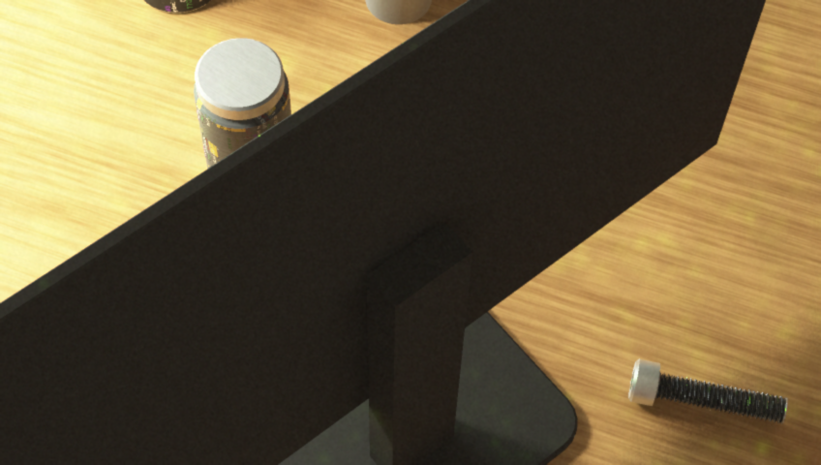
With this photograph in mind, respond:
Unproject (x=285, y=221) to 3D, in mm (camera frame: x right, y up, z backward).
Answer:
(-60, 5, -761)

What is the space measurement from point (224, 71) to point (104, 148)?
0.175 m

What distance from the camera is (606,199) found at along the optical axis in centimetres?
104.9

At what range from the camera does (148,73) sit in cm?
127.2

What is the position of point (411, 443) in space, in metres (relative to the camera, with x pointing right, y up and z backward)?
(0.001, -0.140, -1.060)

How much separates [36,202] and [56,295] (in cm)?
56.2

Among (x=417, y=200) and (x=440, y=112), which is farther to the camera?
(x=417, y=200)

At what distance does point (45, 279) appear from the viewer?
0.664 metres

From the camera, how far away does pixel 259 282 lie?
0.791 metres

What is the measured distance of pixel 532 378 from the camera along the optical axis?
113.6cm

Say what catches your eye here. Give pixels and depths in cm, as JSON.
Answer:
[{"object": "bolt", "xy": [702, 393], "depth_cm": 112.1}]

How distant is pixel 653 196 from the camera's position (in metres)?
1.224

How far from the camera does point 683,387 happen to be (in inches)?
44.14

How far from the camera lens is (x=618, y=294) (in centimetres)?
118.2

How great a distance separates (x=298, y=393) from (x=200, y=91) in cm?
26.6

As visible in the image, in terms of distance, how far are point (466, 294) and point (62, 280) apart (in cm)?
31.3

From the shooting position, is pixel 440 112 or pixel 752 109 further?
pixel 752 109

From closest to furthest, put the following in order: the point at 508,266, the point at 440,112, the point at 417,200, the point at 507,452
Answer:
the point at 440,112 < the point at 417,200 < the point at 508,266 < the point at 507,452
